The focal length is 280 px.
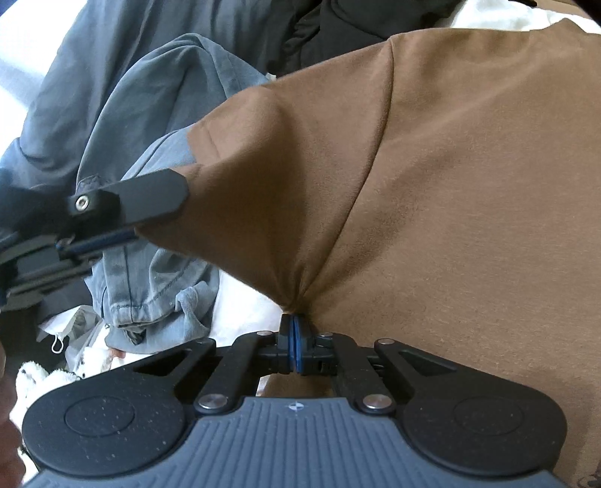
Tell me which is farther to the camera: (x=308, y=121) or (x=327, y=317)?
(x=308, y=121)

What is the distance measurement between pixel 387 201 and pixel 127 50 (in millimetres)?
430

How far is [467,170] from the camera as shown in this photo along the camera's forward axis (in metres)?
0.12

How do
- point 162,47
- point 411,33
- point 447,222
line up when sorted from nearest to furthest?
1. point 447,222
2. point 411,33
3. point 162,47

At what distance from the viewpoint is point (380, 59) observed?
16.5 cm

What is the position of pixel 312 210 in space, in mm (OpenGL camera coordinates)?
(5, 25, -150)

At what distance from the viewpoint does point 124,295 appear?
0.22 metres

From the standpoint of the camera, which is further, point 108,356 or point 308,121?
point 108,356

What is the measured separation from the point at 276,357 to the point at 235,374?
0.02 m

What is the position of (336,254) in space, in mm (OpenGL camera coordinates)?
(17, 1, -142)

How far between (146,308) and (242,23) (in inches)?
14.80

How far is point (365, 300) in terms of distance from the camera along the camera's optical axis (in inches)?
4.92

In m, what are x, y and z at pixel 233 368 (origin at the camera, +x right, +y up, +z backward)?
(-0.019, -0.031, -0.070)

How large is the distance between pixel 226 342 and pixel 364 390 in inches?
5.37

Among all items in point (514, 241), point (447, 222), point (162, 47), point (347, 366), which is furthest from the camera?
point (162, 47)

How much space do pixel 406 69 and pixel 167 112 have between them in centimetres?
29.0

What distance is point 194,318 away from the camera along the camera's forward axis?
18.5 centimetres

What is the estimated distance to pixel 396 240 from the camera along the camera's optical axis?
0.13 metres

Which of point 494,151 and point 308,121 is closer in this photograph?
point 494,151

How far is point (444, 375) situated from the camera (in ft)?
0.21

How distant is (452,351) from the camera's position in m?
0.10

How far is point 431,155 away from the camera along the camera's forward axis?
0.14 meters

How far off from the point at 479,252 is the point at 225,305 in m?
0.17
